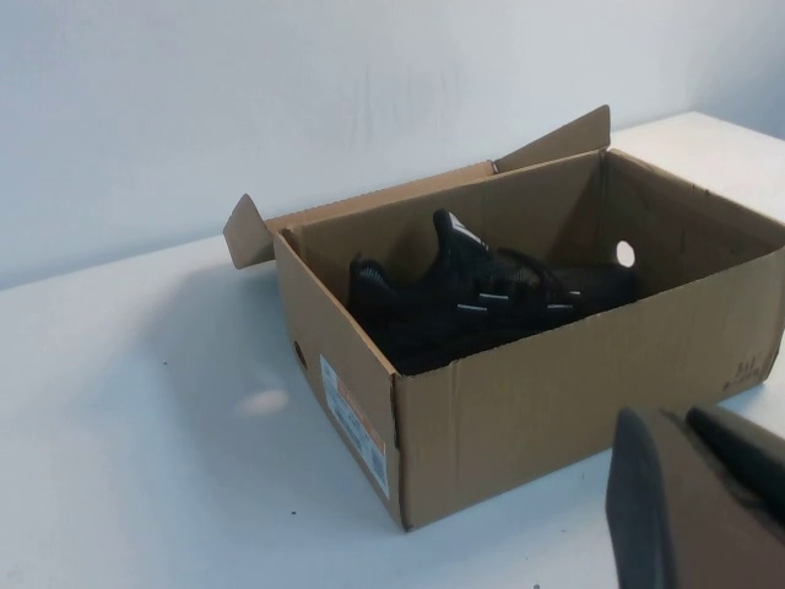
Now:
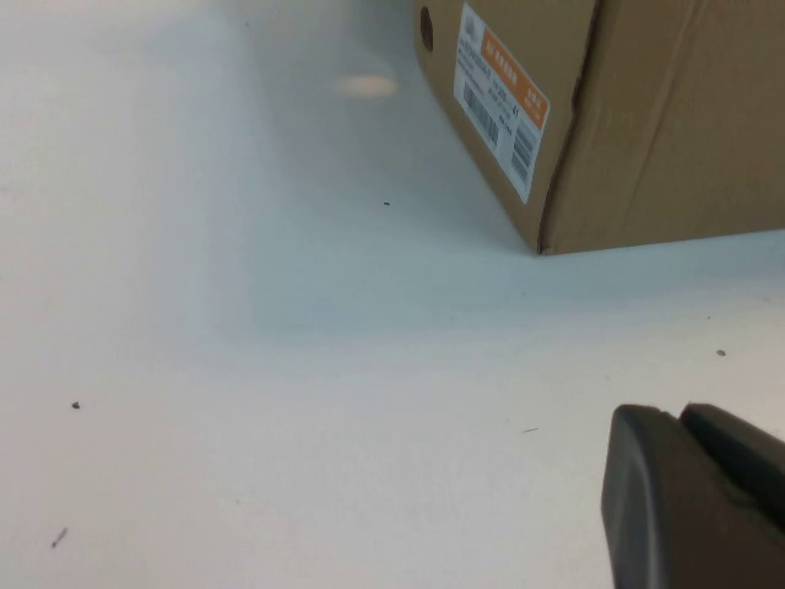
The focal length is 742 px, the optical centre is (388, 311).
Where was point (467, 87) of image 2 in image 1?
[335, 407]
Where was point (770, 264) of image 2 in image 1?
[564, 499]
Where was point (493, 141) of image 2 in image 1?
[360, 449]
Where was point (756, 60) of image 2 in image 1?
[502, 394]
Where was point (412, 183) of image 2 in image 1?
[310, 489]
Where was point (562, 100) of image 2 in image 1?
[390, 443]
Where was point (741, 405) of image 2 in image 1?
out of view
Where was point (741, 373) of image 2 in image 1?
out of view
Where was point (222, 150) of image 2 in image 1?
[166, 495]
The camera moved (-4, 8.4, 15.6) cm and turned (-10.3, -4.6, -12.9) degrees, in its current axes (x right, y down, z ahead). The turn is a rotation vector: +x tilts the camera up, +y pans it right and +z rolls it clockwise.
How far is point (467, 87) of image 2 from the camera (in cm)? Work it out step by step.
In image 1: (335, 407)
Lens distortion: small
Corrected for the turn = (335, 407) rotated by (10.3, 4.6, 12.9) degrees = (389, 267)
Parallax in y = 267 - 87 = 180 px
Pixels from centre = 267 - 311 = -44 px
Depth = (focal length * move down - pixels from centre * move ahead) / parallax = (742 * 8.4 - (-44) * 15.6) / 180 = (6232.8 - (-686.4)) / 180 = 6919.2 / 180 = 38.4 cm
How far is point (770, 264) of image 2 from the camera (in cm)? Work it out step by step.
In image 1: (564, 499)
Lens distortion: small
Corrected for the turn = (564, 499) rotated by (10.3, 4.6, 12.9) degrees = (589, 405)
Parallax in x = 589 - 770 = -181 px
Pixels from centre = 589 - 388 = 201 px
Depth = (focal length * move right - pixels from centre * move ahead) / parallax = (742 * (-4) - 201 * 15.6) / (-181) = (-2968 - 3135.6) / (-181) = -6103.6 / (-181) = 33.7 cm
